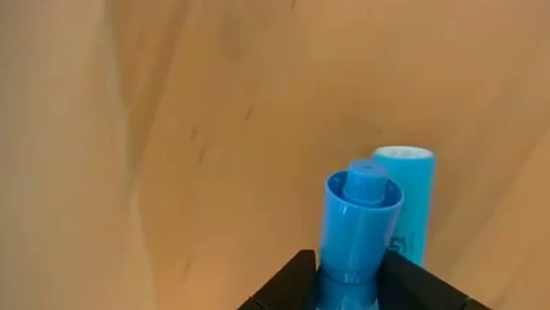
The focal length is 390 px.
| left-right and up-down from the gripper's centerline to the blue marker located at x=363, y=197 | right 0 cm, up 3 cm |
